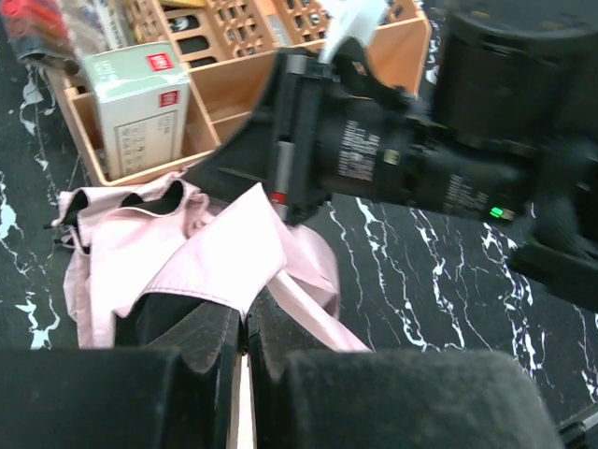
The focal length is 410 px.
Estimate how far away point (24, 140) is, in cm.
32.8
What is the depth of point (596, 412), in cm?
45.5
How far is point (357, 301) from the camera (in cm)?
39.0
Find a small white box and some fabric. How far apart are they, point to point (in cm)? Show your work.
Small white box: pixel (136, 77), depth ≈ 22.9 cm
Fabric: pixel (159, 243), depth ≈ 23.5 cm
Gap across the image ≈ 9.5 cm
Depth gap = 23.5 − 22.9 = 0.6 cm
Straight-line distance = √(gap across the image² + depth gap²) = √(9.5² + 0.6²) = 9.5 cm
